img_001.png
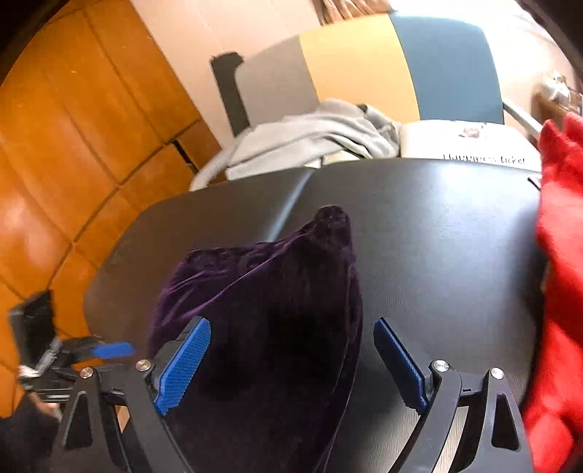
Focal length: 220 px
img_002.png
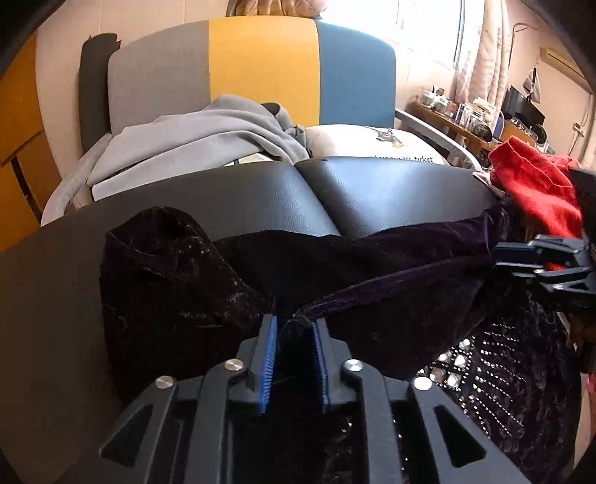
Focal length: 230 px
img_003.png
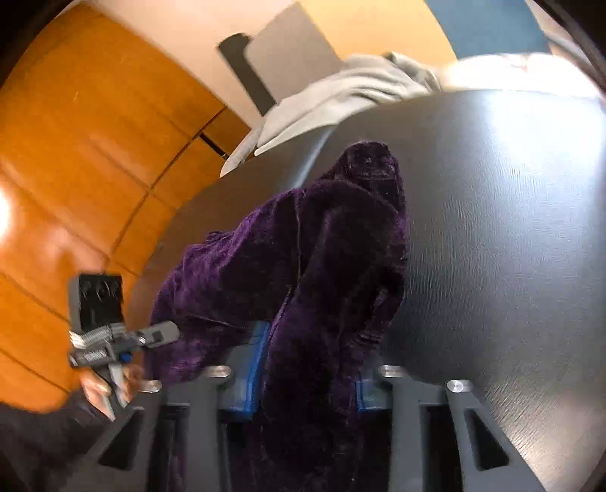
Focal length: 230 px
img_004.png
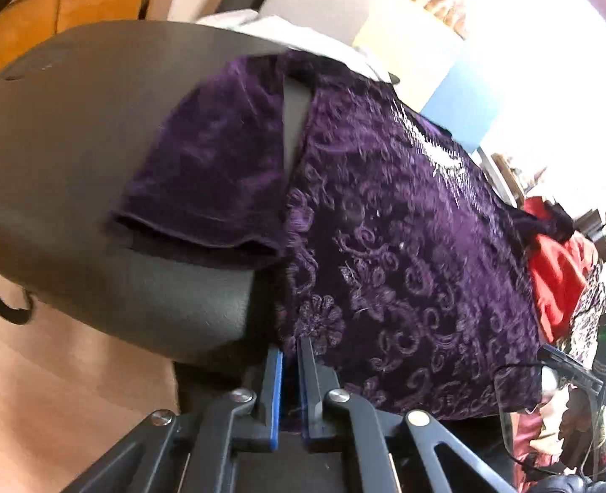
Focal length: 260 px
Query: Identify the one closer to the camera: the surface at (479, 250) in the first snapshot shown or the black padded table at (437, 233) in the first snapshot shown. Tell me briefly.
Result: the surface at (479, 250) in the first snapshot shown
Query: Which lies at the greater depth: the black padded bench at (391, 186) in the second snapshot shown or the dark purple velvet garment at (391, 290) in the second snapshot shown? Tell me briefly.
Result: Farther: the black padded bench
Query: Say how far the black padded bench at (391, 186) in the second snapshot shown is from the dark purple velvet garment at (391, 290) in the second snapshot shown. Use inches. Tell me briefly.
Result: Just about 8 inches.
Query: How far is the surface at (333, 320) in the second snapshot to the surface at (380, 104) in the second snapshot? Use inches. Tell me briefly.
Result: They're about 41 inches apart.
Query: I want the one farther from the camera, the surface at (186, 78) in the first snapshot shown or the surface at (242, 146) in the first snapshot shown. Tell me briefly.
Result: The surface at (186, 78) in the first snapshot shown, it's more distant.
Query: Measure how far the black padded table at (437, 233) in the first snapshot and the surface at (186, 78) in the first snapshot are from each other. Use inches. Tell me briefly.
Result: Just about 67 inches.
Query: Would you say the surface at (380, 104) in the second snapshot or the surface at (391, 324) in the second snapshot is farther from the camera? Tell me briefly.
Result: The surface at (380, 104) in the second snapshot is the more distant one.
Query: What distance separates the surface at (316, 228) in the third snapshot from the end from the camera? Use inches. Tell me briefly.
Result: 9 inches, roughly.
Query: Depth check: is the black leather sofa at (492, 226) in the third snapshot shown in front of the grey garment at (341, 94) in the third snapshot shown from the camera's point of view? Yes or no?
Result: Yes
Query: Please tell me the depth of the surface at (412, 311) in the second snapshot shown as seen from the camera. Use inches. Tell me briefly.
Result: Somewhere near 6 inches.
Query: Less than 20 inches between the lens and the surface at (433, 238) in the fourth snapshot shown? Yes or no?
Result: Yes
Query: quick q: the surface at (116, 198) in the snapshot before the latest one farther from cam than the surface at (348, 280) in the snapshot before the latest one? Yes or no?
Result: Yes
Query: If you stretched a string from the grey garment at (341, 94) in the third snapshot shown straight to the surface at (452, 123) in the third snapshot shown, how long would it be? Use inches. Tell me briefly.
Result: Estimated: 20 inches.
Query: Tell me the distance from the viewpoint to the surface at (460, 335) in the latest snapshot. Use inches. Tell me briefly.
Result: 7 inches, roughly.
